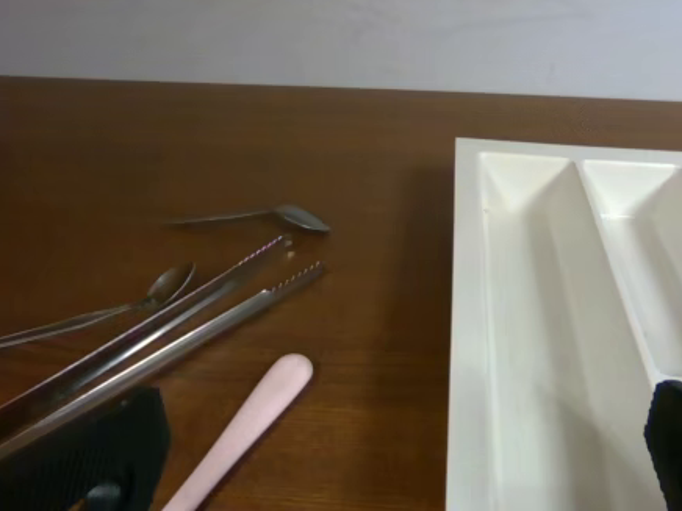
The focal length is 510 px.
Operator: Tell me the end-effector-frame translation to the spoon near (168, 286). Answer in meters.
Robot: Move the gripper 0.161 meters to the left, 0.109 meters down and 0.213 meters forward.
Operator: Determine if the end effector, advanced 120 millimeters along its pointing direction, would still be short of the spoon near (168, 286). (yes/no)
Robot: Yes
